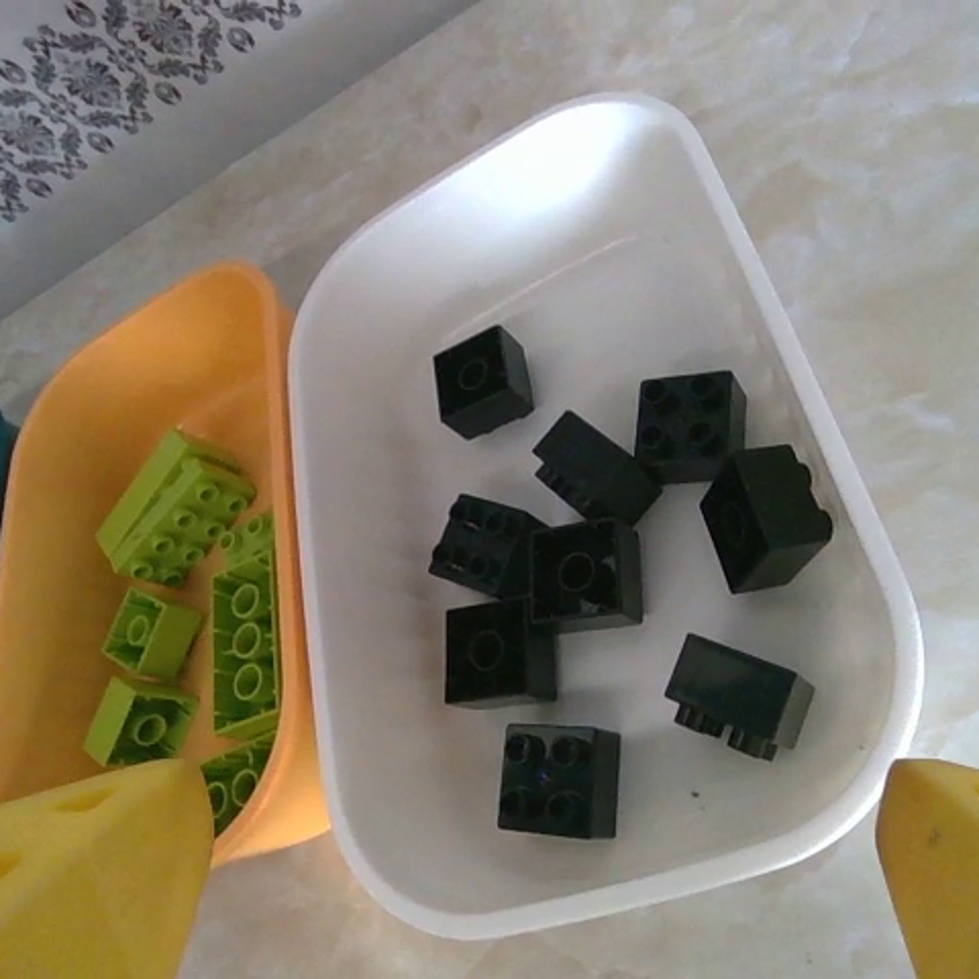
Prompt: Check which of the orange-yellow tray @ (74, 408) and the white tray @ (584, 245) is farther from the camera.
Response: The orange-yellow tray.

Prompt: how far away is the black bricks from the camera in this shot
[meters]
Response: About 0.256 m.

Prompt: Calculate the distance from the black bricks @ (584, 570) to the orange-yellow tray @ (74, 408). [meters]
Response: About 0.277 m.

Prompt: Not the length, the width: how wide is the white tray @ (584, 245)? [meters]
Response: About 0.162 m.

